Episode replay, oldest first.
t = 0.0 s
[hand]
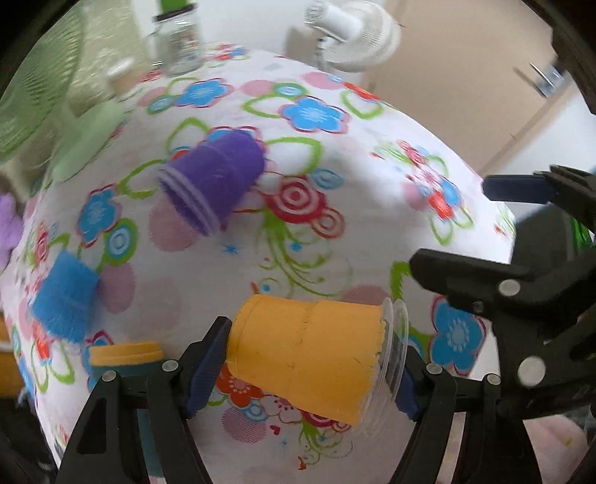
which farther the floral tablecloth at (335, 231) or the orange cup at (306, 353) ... The floral tablecloth
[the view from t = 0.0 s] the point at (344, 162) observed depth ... 230 mm
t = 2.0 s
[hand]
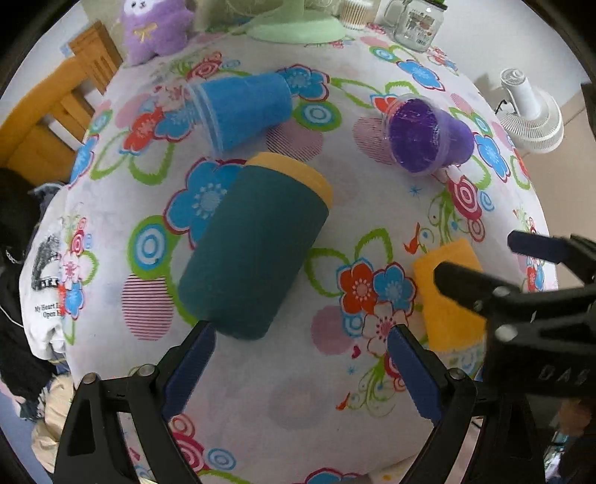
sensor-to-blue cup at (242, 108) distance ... 145 mm
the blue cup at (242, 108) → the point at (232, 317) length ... 151 mm
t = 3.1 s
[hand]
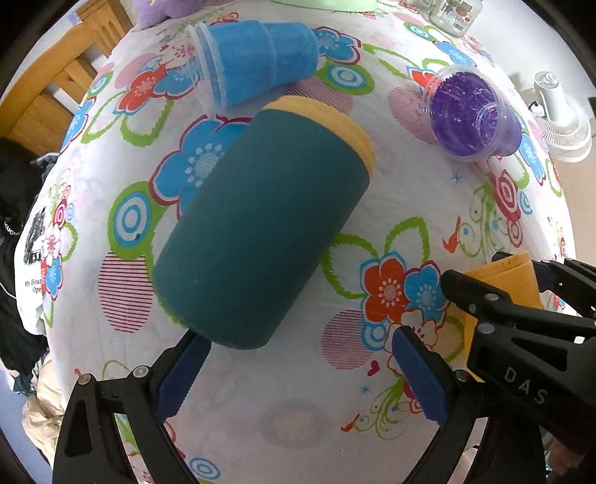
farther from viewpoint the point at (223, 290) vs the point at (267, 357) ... The point at (267, 357)
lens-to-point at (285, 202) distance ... 83 mm
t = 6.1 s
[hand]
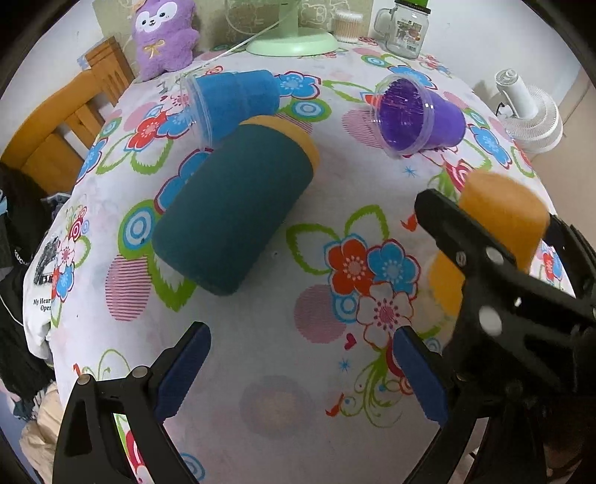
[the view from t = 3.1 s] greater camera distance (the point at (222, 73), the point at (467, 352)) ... The point at (467, 352)
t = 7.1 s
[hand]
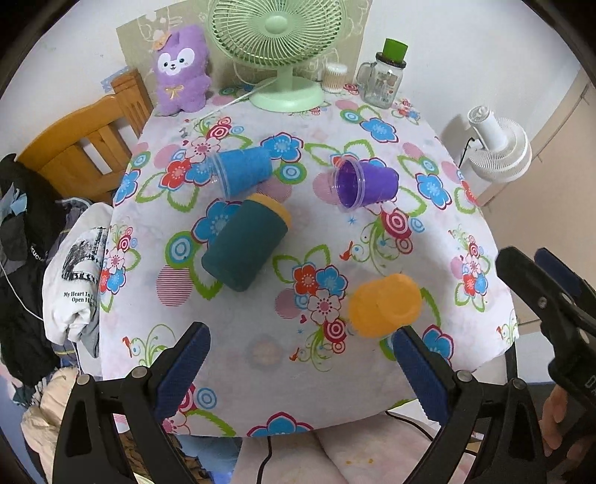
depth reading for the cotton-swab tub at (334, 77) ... 432 mm
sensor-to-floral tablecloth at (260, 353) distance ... 261 mm
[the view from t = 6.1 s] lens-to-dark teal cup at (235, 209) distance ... 114 mm
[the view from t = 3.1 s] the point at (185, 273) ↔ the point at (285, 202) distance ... 46 mm
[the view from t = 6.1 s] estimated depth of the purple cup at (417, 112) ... 188 mm
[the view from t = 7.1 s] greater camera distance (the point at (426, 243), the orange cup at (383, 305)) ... The point at (426, 243)
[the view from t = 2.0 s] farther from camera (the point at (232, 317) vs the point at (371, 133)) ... The point at (371, 133)
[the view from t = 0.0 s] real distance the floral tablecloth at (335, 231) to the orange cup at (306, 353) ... 134 mm
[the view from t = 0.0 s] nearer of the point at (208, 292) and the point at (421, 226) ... The point at (208, 292)
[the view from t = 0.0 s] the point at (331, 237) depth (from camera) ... 204 mm
